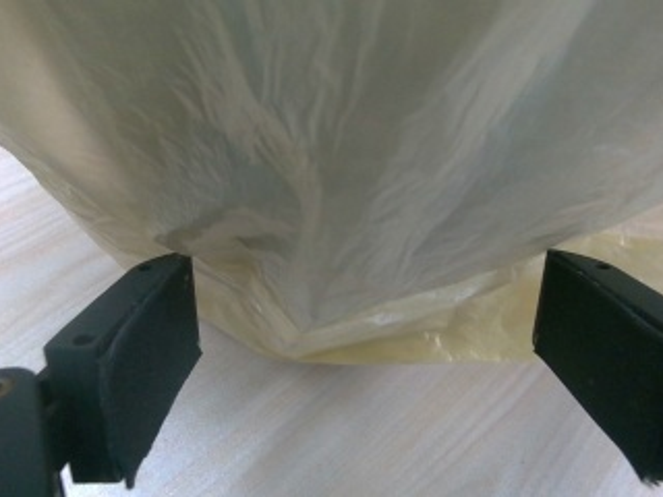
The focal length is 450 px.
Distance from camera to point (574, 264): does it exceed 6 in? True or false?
false
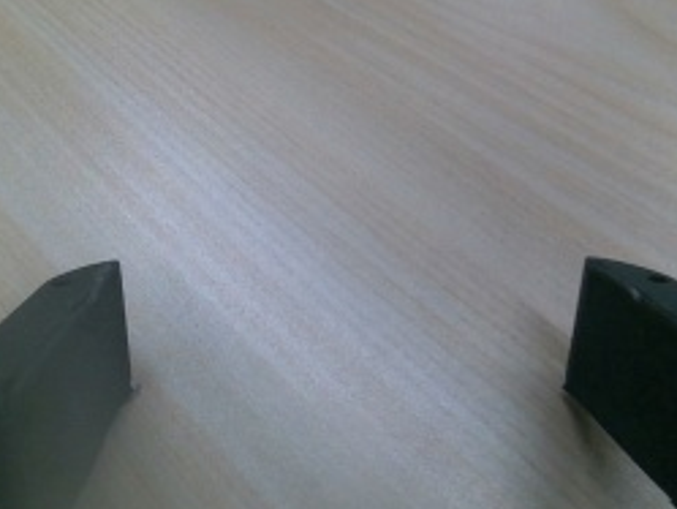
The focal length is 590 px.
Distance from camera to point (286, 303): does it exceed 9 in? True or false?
false
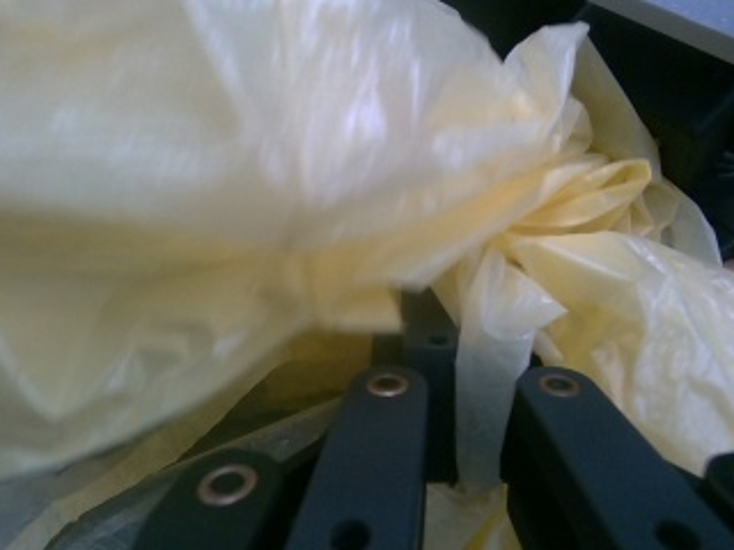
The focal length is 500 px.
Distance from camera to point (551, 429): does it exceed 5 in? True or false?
false
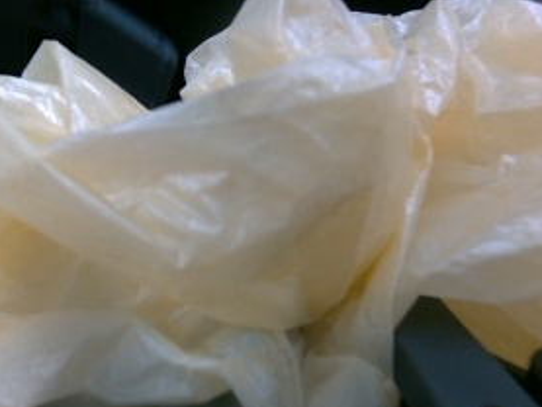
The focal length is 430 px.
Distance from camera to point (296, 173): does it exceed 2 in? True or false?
true
